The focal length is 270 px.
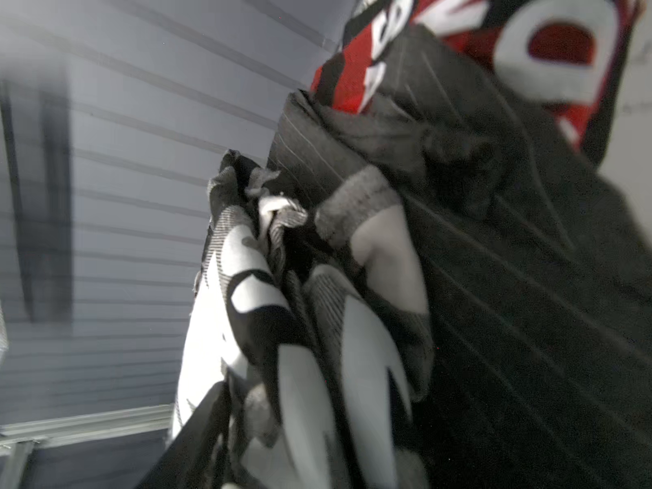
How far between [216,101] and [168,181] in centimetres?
13.0

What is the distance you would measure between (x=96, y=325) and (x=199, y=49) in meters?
0.52

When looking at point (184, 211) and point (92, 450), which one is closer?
point (184, 211)

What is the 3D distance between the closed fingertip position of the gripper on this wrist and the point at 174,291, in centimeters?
51.2

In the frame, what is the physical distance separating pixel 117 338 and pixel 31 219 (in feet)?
0.99

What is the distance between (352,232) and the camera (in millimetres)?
90

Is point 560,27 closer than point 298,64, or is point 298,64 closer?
point 560,27

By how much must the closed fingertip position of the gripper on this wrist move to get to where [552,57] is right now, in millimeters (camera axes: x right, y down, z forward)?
(84, -106, 2)

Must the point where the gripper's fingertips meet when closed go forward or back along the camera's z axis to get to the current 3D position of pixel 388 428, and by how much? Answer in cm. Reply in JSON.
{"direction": "back", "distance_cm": 3.6}

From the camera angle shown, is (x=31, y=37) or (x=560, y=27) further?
(x=31, y=37)

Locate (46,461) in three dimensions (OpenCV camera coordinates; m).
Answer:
(-0.698, 0.505, 0.610)

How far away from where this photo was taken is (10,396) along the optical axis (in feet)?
1.75

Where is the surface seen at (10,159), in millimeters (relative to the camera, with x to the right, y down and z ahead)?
(-383, -97, 285)

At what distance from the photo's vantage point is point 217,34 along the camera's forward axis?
296mm

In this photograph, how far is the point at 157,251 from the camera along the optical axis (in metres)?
0.44

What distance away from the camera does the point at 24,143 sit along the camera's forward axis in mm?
282

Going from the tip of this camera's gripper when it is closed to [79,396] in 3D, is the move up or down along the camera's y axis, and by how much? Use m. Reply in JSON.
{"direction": "down", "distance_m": 0.305}

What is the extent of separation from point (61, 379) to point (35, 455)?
0.24 meters

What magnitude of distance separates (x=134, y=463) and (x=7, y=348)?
450 mm

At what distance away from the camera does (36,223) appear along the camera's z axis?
0.34 metres

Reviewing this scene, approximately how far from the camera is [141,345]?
1.908 feet

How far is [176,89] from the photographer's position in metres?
0.31

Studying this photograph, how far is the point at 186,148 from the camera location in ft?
1.18

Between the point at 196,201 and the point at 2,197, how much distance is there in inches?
9.41

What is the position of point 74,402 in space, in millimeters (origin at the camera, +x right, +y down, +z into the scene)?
(-639, 374, 626)

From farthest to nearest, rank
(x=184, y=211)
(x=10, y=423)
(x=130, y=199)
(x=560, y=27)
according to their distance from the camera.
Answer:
(x=10, y=423) > (x=184, y=211) > (x=130, y=199) > (x=560, y=27)

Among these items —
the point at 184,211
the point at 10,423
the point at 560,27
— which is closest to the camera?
the point at 560,27
